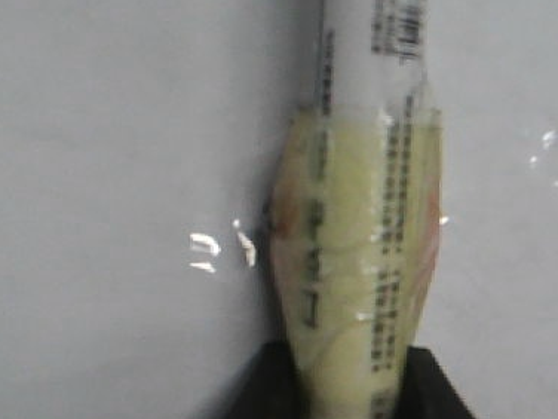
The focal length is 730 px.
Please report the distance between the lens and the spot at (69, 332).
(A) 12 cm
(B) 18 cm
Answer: (A)
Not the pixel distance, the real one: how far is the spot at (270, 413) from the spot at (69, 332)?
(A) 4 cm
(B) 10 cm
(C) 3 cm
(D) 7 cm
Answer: (A)
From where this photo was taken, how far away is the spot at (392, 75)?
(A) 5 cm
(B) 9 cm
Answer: (B)
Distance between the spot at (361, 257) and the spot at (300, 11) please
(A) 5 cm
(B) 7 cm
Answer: (A)
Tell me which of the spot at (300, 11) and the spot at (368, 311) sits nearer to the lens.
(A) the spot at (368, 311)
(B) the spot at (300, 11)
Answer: (A)
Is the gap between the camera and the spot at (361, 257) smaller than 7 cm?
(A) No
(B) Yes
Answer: (A)
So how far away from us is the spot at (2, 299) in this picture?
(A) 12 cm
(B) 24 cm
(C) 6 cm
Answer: (A)
